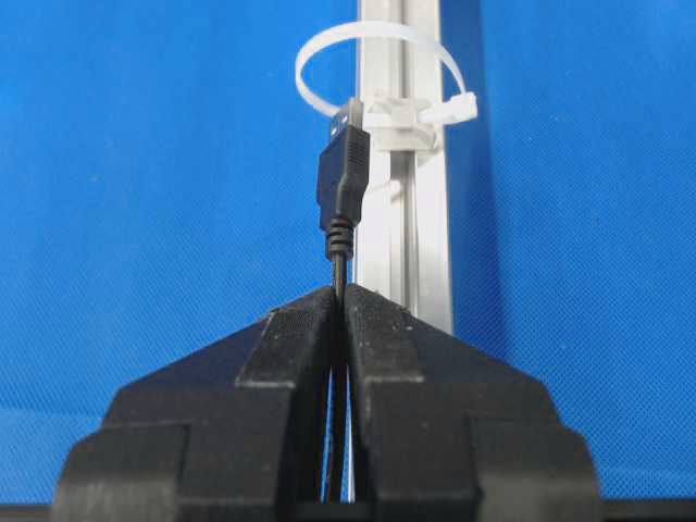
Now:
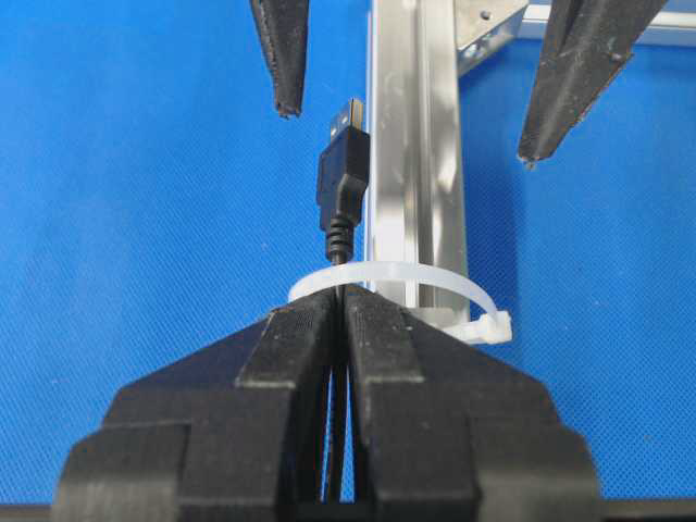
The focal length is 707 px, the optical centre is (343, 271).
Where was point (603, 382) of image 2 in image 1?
[561, 179]
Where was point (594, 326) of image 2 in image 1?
[554, 137]
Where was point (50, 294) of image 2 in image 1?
[89, 114]
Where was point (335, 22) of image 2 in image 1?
out of view
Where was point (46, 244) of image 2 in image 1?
[84, 76]
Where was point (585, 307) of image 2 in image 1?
[547, 122]
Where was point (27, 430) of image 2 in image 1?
[75, 215]
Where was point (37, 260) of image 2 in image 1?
[77, 88]
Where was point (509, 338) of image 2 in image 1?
[476, 114]
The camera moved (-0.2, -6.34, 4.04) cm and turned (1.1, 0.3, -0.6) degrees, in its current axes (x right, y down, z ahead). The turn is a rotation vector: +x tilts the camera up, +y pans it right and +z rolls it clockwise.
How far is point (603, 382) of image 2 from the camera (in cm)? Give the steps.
In image 1: (561, 179)
Lens distortion: small
With the camera's turn undone = (561, 179) rotated by (-1.1, -0.3, 0.6) degrees = (557, 195)
Shift in y = 195 - 382 = -187 px
Pixels from centre = 195 - 271 = -76 px
Depth = (focal length × move down - pixels from centre × move ahead) / shift = (707 × (-6.34) - (-76) × 4.04) / (-187) = (-4482.38 - (-307.04)) / (-187) = -4175.34 / (-187) = 22.3 cm
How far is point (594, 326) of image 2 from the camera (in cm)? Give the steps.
In image 1: (554, 137)
Lens distortion: small
With the camera's turn undone = (554, 137) rotated by (-1.1, -0.3, 0.6) degrees = (551, 153)
Shift in y = 153 - 326 = -173 px
Pixels from centre = 153 - 271 = -118 px
Depth = (focal length × move down - pixels from centre × move ahead) / shift = (707 × (-6.34) - (-118) × 4.04) / (-173) = (-4482.38 - (-476.72)) / (-173) = -4005.66 / (-173) = 23.2 cm
